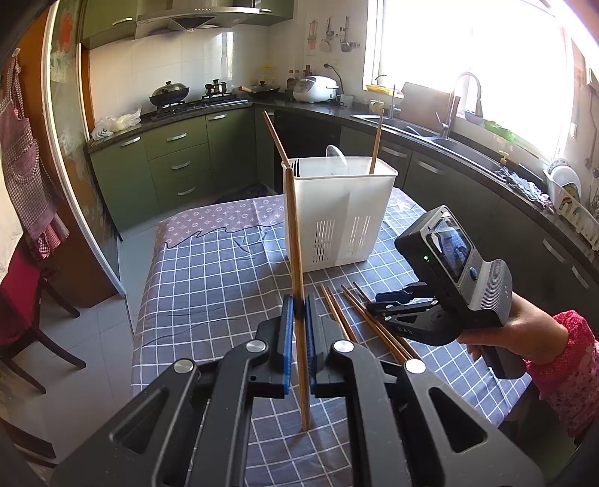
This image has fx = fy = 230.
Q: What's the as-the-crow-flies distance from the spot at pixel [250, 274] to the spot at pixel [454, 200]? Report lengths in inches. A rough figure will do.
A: Best guess: 32 inches.
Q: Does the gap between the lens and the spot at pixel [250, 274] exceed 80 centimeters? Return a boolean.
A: False
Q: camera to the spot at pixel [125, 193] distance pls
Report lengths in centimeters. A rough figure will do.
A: I'd say 128 centimeters.
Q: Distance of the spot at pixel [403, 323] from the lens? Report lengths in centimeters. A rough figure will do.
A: Depth: 20 centimeters.
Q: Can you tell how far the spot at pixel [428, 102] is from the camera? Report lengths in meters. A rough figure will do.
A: 1.01 meters.
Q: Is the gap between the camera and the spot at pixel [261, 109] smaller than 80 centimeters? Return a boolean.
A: False
